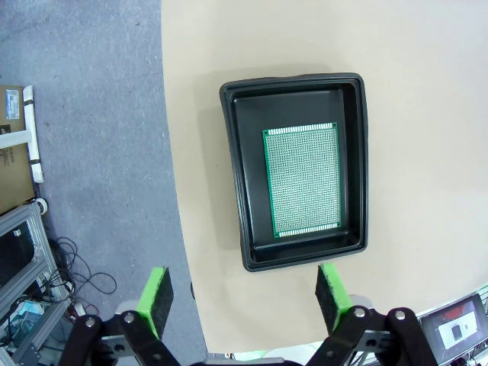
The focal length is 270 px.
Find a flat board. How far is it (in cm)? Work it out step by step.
Position in the image: (301, 179)
Edges: (299, 125), (311, 232)
Apparent span = √((311 − 299)² + (232 − 125)²) = 108 px
True span ≈ 12.0 cm
Depth = focal length × true span / apparent span = 270 × 12.0 / 108 = 30.0 cm
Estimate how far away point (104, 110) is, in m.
1.081
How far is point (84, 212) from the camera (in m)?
1.202
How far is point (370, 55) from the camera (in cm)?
25.7
